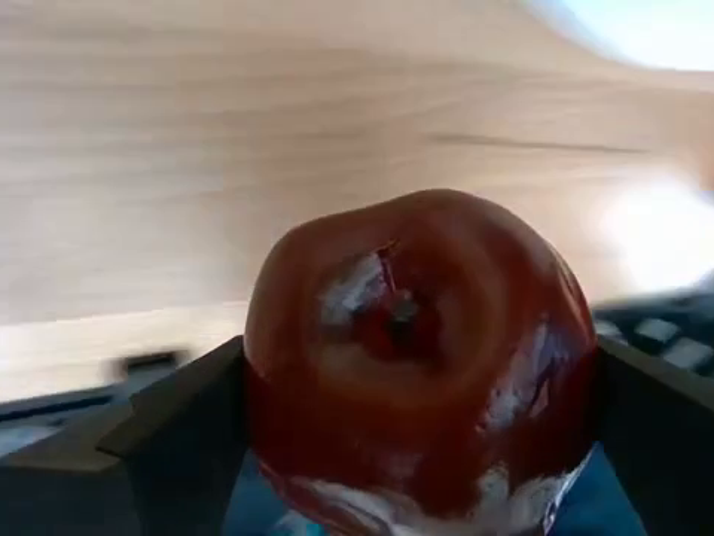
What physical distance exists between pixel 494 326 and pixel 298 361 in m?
0.033

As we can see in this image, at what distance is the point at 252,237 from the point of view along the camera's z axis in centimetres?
15.5

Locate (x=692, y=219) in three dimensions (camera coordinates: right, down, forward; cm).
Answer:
(18.7, -2.7, 26.2)

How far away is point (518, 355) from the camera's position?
7.6cm

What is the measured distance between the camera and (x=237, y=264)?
162mm

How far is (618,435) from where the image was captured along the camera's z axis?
0.086 meters

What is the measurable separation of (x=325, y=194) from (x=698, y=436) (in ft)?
0.376

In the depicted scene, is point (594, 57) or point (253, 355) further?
point (594, 57)

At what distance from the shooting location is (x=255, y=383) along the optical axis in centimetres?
8.8

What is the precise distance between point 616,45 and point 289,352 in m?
0.141

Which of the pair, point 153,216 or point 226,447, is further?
point 153,216

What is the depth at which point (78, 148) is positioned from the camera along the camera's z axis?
0.375 ft

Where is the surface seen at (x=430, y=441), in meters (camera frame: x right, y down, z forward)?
(0.011, 0.027, 0.074)

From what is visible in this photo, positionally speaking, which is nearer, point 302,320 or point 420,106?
point 302,320

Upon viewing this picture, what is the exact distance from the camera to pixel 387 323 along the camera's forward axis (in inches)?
3.33

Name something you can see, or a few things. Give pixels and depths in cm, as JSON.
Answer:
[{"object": "stem dimple", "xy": [396, 310], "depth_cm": 8.5}, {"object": "dark red apple", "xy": [409, 350], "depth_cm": 8.2}]

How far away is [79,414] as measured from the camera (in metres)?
0.192

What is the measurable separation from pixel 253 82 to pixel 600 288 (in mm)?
247
